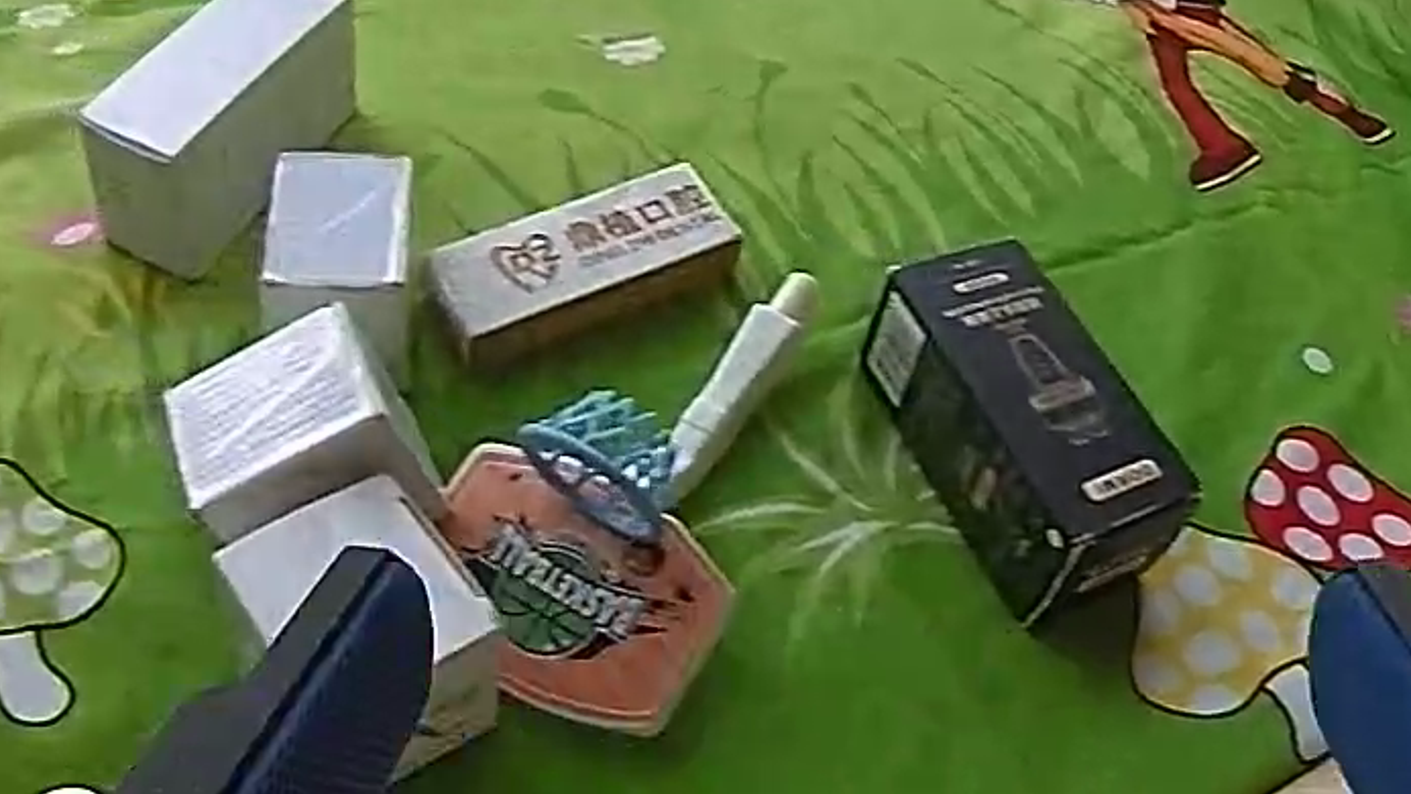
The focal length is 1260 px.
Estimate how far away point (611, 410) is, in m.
0.241
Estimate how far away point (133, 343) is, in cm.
27.4
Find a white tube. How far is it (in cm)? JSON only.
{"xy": [742, 357], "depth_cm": 29.9}
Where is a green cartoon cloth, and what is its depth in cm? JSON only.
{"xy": [681, 31], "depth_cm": 41.5}
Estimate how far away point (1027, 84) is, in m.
0.436
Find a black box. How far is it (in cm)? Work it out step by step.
Location: (1023, 424)
Opposite edges: (918, 261), (1125, 581)
Size in the image = √((1125 - 918)² + (581 - 261)²) = 381 px
True size ≈ 8.9 cm
Distance from the camera = focal length · true size / size in the image = 1260 · 8.9 / 381 = 29.4 cm
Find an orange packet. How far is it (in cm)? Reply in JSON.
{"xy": [583, 583], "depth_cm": 24.4}
